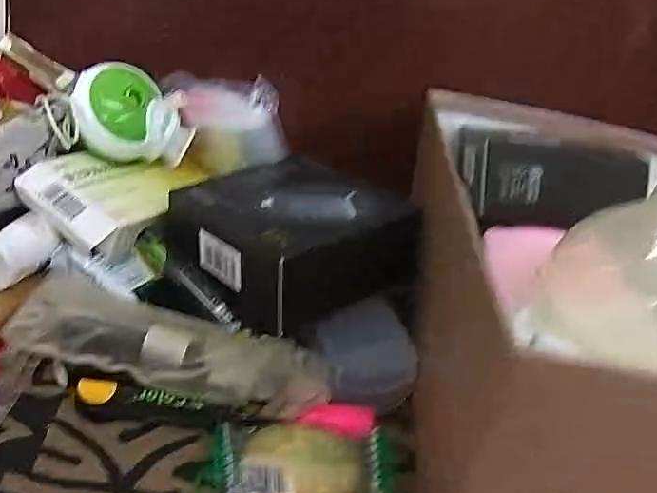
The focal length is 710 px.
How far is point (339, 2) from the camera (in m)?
0.433
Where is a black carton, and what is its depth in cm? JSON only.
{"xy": [297, 241], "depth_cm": 33.6}
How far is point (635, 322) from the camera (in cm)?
28.1
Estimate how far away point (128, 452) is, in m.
0.309
